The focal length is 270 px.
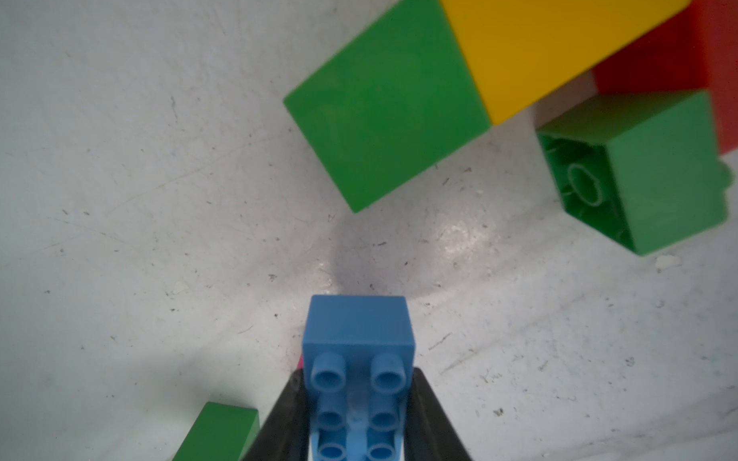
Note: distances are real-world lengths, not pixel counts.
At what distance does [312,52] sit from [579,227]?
0.365 feet

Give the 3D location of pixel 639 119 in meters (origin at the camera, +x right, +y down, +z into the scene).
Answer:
(0.060, -0.023, 0.062)

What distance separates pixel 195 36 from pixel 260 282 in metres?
0.09

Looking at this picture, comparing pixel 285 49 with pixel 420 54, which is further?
pixel 285 49

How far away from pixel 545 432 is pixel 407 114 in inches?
6.72

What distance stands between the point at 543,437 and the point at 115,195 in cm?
23.3

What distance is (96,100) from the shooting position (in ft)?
0.31

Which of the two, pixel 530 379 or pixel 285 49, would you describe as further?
pixel 530 379

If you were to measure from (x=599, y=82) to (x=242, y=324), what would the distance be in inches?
6.44

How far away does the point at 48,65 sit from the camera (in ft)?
0.30

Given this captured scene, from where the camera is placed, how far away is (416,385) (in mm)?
77

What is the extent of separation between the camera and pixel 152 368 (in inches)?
5.81

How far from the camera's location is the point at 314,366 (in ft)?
0.24

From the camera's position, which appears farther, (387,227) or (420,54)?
(387,227)

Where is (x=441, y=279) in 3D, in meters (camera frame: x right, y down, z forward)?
(0.030, 0.019, 0.115)

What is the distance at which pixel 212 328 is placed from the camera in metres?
0.13

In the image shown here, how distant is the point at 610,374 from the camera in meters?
0.13

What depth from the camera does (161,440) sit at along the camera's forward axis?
0.569 feet

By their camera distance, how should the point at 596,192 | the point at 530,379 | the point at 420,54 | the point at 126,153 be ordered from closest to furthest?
the point at 420,54, the point at 596,192, the point at 126,153, the point at 530,379

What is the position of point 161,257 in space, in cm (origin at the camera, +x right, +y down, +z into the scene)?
(-9.5, 1.1, 11.9)

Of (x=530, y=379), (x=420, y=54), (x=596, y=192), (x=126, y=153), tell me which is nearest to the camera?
(x=420, y=54)

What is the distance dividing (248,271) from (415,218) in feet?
0.25

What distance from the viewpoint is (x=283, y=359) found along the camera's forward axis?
13.8cm
